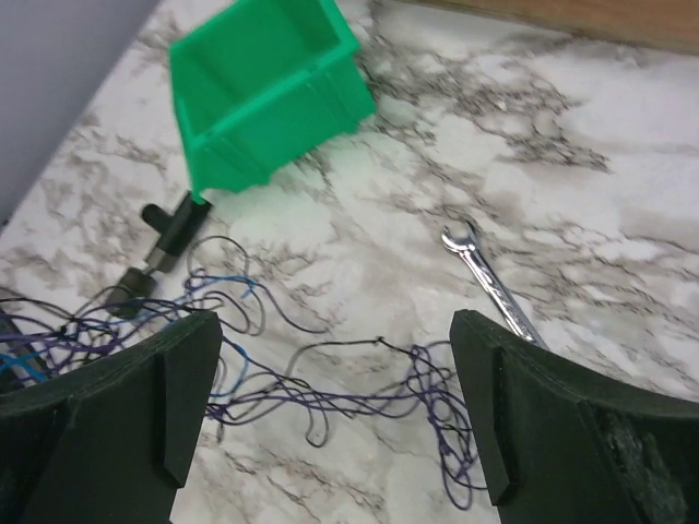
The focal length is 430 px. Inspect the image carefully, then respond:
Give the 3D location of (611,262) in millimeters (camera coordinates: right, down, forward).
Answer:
(160, -1, 262)

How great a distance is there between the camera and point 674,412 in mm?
61

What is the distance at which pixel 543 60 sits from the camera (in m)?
0.319

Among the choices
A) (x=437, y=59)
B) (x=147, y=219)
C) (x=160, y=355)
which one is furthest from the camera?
(x=147, y=219)

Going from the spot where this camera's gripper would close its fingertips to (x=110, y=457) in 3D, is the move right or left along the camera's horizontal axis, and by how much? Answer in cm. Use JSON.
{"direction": "left", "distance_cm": 4.1}

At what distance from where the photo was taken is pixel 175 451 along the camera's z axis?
0.111 m

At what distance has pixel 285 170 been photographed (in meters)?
0.377

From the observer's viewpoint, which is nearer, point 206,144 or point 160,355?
point 160,355

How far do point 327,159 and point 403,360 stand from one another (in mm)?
180

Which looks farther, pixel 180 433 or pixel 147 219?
pixel 147 219

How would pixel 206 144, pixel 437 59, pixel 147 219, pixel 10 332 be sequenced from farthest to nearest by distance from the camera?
pixel 10 332
pixel 147 219
pixel 437 59
pixel 206 144

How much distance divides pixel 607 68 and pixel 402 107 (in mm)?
149

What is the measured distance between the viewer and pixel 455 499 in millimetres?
255

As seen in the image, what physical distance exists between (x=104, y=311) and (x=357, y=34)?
0.353 m

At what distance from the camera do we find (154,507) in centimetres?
10.0

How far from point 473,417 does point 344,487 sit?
185 millimetres

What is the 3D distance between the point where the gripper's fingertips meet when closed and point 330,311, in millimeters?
174

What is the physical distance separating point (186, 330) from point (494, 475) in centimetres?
9.2

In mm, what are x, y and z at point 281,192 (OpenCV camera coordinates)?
(-62, -62, 372)

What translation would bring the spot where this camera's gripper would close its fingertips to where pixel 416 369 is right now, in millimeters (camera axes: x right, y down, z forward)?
(49, 51, 137)

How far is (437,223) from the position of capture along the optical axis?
0.312 meters

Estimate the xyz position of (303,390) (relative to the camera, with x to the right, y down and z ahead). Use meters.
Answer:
(-0.036, 0.091, 0.311)

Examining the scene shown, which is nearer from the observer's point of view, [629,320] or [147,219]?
[629,320]

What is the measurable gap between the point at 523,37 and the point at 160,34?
1.379 feet

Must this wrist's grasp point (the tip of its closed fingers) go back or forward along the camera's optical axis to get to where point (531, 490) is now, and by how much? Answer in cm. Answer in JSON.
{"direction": "back", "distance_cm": 6.2}

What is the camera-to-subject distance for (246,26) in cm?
35.9

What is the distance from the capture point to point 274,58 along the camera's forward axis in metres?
0.394
